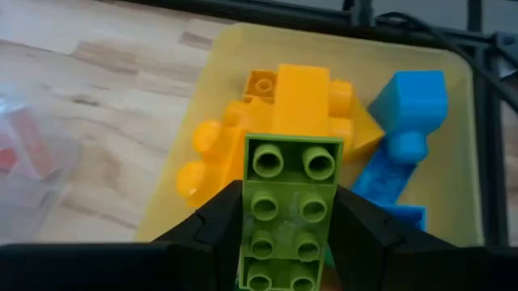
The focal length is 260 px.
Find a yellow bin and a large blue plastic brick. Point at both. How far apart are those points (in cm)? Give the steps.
Yellow bin: at (252, 47), depth ≈ 22.1 cm
Large blue plastic brick: at (409, 106), depth ≈ 17.9 cm
Offset across the image ≈ 12.1 cm
Depth offset = 22.1 - 17.9 = 4.2 cm
Straight-line distance = sqrt(offset across the image^2 + depth offset^2) = sqrt(12.1^2 + 4.2^2) = 12.8 cm
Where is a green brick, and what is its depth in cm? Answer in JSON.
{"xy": [292, 162], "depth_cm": 8.9}
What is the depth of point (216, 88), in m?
0.223
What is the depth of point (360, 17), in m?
0.262
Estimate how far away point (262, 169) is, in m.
0.086
